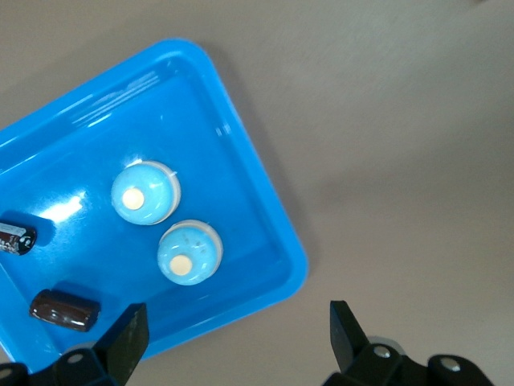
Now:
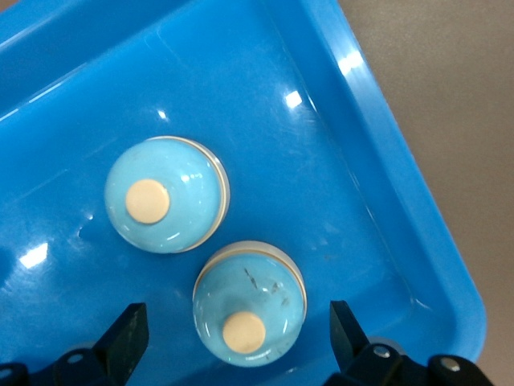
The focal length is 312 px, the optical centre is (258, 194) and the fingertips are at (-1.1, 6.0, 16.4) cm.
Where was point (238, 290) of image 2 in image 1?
[179, 244]
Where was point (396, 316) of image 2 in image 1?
[272, 263]
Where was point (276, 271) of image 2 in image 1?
[200, 235]
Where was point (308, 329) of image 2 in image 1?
[224, 269]
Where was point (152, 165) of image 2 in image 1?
[135, 179]
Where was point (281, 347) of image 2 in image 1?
[203, 275]
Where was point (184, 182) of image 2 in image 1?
[152, 188]
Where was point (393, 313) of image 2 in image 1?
[271, 262]
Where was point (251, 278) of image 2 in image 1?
[186, 239]
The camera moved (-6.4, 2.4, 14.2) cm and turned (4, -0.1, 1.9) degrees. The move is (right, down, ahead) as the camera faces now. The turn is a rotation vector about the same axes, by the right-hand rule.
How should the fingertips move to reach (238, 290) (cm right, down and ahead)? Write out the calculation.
Same point in image 1: (179, 244)
Lens distortion: small
Corrected for the turn = (179, 244) rotated by (-4, 0.1, -1.9) degrees = (181, 269)
Shift in x = 181 − 238 = -57 px
Pixels from centre = 181 − 258 = -77 px
Depth = (focal length × move right − pixels from centre × move ahead) ÷ shift = (312 × (-6.4) − (-77) × 14.2) ÷ (-57) = (-1996.8 − (-1093.4)) ÷ (-57) = -903.4 ÷ (-57) = 15.8 cm
Right of the camera = (x − centre x) × depth ÷ focal length = (238 − 258) × 15.8 ÷ 312 = -1.0 cm
Down from the camera = (y − centre y) × depth ÷ focal length = (290 − 194) × 15.8 ÷ 312 = 4.9 cm
From the fingertips = (right, down, depth) − fingertips = (-1.0, 4.9, 15.8) − (-1.1, 6.0, 16.4) = (0.1, -1.1, -0.6) cm
Between the fingers? maybe
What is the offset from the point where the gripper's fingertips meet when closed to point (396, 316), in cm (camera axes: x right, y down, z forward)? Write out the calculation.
Same point in image 1: (272, 263)
Lens distortion: small
Corrected for the turn = (272, 263) rotated by (-4, 0.1, -1.9) degrees = (275, 286)
Shift in x = 275 − 396 = -121 px
Pixels from centre = 275 − 258 = 17 px
Depth = (focal length × move right − pixels from centre × move ahead) ÷ shift = (312 × (-6.4) − 17 × 14.2) ÷ (-121) = (-1996.8 − 241.4) ÷ (-121) = -2238.2 ÷ (-121) = 18.5 cm
Right of the camera = (x − centre x) × depth ÷ focal length = (396 − 258) × 18.5 ÷ 312 = 8.2 cm
Down from the camera = (y − centre y) × depth ÷ focal length = (316 − 194) × 18.5 ÷ 312 = 7.2 cm
From the fingertips = (right, down, depth) − fingertips = (8.2, 7.2, 18.5) − (-1.1, 6.0, 16.4) = (9.3, 1.2, 2.1) cm
Between the fingers? no
